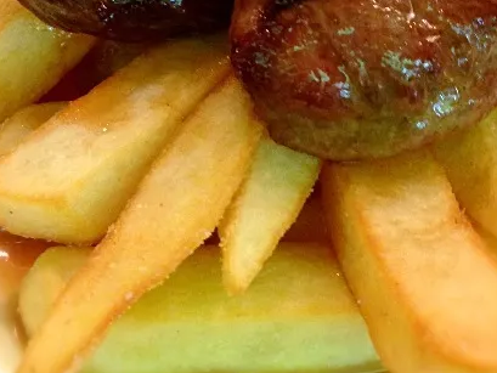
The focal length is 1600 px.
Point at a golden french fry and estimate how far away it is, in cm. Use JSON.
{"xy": [219, 323], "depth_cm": 27.3}
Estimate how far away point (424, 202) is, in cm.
27.5
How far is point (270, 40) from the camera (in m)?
0.270
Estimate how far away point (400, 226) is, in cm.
27.0
